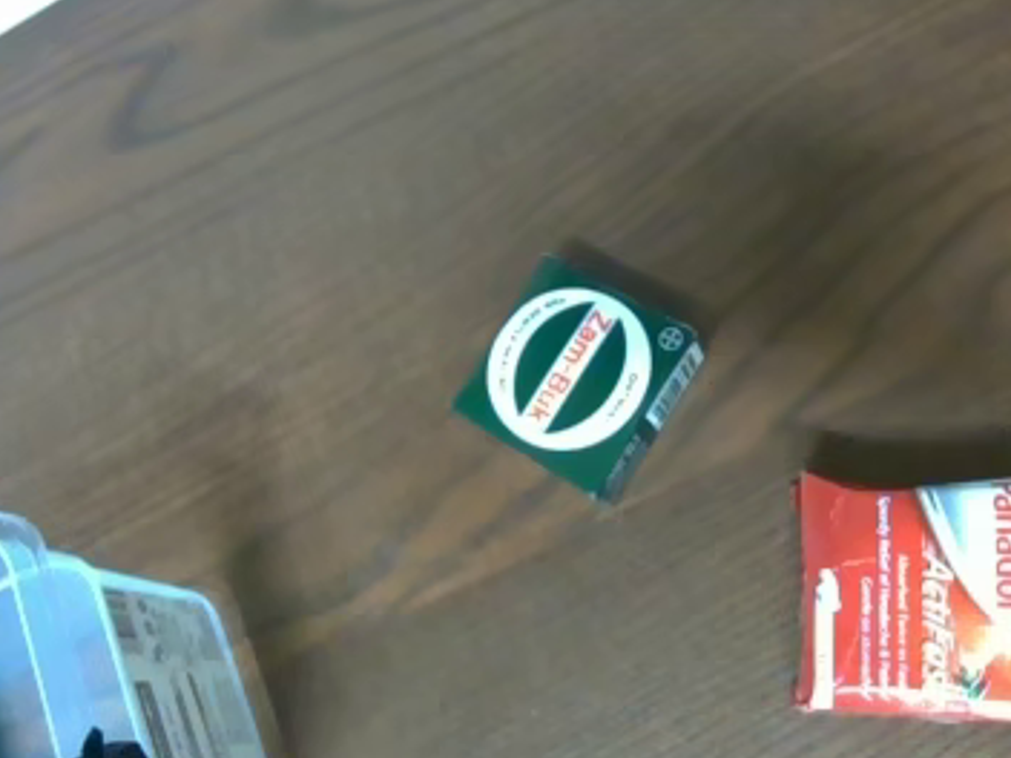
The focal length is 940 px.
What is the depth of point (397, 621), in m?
0.33
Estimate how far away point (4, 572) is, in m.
0.28
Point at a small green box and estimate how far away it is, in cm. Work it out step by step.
Position in the image: (575, 389)
Endpoints: (504, 328), (663, 425)
Span in pixels = sqrt((663 - 504)**2 + (425 - 328)**2) = 186 px
Real span ~ 6.3 cm
Distance from the camera = focal length * real span / span in pixels = 940 * 6.3 / 186 = 31.8 cm
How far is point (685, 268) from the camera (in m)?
0.33
